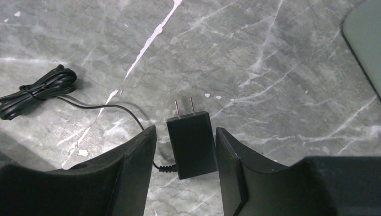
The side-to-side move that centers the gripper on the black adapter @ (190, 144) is 0.003 meters to the right.
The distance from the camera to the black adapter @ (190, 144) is 0.145 meters.
